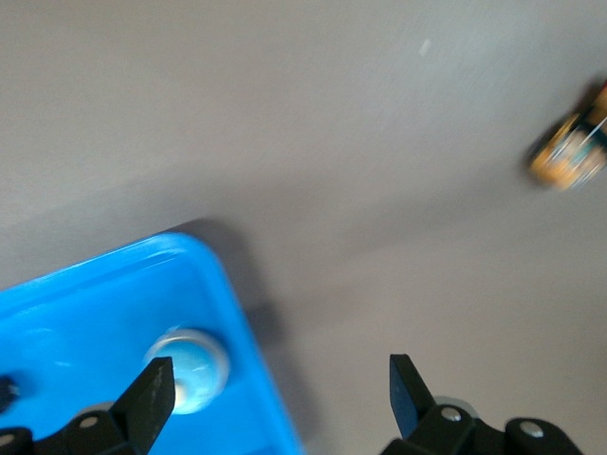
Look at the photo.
- Which way, right or left, should you tell someone standing in front of the camera and facing it to turn so the bell at (x=187, y=368) is straight ahead?
- Right
- Would at least one of these be false in the camera view: 'the bell at (x=187, y=368) is left of the gripper', 'the gripper is right of the bell at (x=187, y=368)'?
- No
